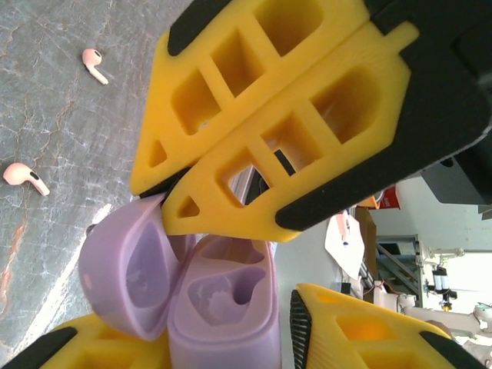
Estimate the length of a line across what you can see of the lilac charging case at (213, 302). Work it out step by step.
Real size ≈ 2.0 cm
Opposite edges: (171, 302), (277, 302)
Size in the image = 277 − 171 = 106 px
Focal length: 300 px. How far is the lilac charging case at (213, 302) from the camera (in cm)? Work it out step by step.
Distance = focal length × real size / size in the image = 300 × 2.0 / 106 = 5.7 cm
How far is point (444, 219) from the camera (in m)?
3.158
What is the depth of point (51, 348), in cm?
5.8
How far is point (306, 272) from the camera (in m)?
0.645
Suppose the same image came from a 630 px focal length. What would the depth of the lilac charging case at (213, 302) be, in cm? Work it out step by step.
Distance = focal length × real size / size in the image = 630 × 2.0 / 106 = 11.9 cm
